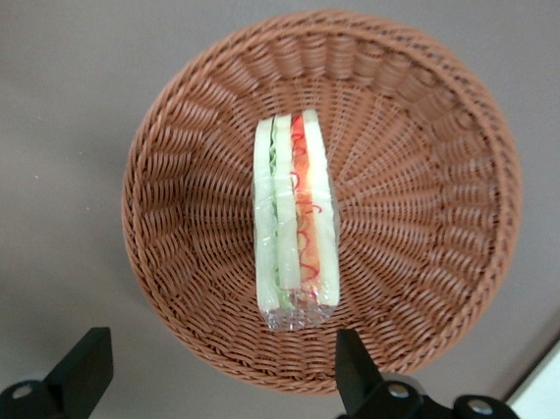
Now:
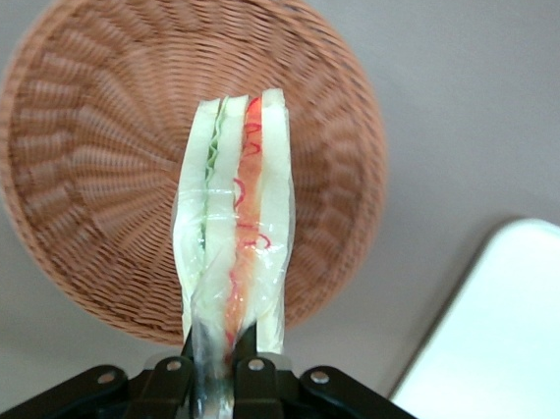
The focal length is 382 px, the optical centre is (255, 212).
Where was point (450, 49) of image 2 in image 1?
out of view
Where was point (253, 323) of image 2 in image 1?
moved
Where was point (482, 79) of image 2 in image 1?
out of view
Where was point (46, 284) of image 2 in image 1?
[120, 300]
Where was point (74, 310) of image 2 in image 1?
[142, 332]
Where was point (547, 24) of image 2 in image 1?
out of view
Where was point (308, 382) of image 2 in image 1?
on the gripper
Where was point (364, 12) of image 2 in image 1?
[500, 90]
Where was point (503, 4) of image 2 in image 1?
out of view
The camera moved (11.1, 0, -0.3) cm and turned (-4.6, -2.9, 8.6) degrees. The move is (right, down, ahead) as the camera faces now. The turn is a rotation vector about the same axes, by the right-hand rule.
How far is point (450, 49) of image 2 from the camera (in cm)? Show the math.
Match in image 1: out of view, so can't triangulate
Estimated depth ≈ 29.5 cm
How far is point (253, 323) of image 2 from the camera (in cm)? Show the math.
Match in image 1: it moved, so can't triangulate
Estimated depth ≈ 14.6 cm
